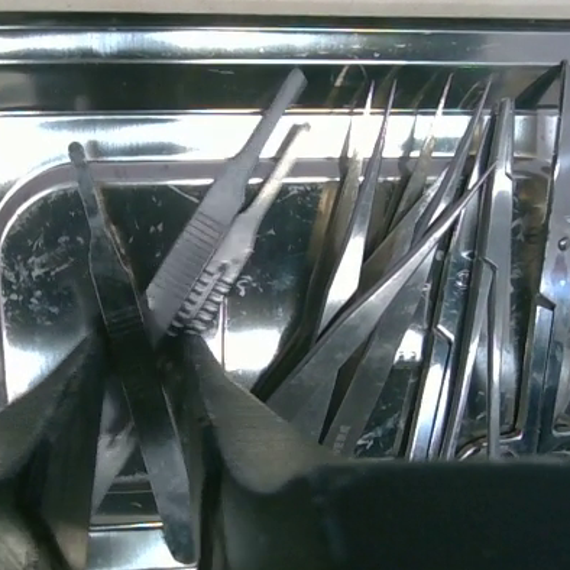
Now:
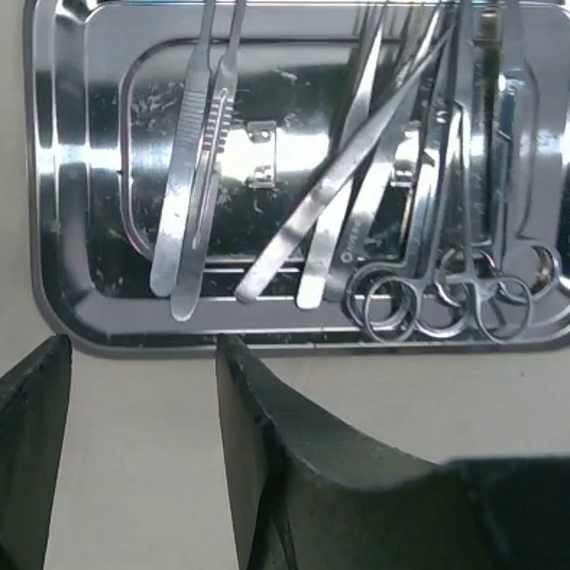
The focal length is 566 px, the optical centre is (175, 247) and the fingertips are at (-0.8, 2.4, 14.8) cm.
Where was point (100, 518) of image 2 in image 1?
out of view
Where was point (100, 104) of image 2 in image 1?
out of view
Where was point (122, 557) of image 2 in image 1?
out of view
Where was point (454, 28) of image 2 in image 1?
[486, 146]
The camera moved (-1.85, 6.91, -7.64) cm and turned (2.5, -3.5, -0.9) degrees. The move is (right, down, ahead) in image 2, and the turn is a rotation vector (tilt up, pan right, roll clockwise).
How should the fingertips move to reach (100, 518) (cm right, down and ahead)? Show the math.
Same point in image 1: out of view, so can't triangulate
Depth by eye ≈ 25.2 cm
Right of the camera = (x - centre x) · depth / focal length = (100 - 175) · 25.2 / 566 = -3.3 cm
Down from the camera = (y - centre y) · depth / focal length = (518 - 247) · 25.2 / 566 = 12.1 cm
From the fingertips = (right, down, depth) - fingertips = (-3.3, 12.1, 25.2) - (-0.8, 2.4, 14.8) = (-2.5, 9.7, 10.4) cm
If I closed now, would that point be between the fingertips? no
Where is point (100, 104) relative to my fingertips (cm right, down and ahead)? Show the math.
Same point in image 1: out of view, so can't triangulate
Depth by eye ≈ 22.6 cm
Right of the camera = (x - centre x) · depth / focal length = (100 - 175) · 22.6 / 566 = -3.0 cm
Down from the camera = (y - centre y) · depth / focal length = (104 - 247) · 22.6 / 566 = -5.7 cm
From the fingertips = (right, down, depth) - fingertips = (-3.0, -5.7, 22.6) - (-0.8, 2.4, 14.8) = (-2.2, -8.1, 7.8) cm
If I closed now, would that point be between the fingertips? no
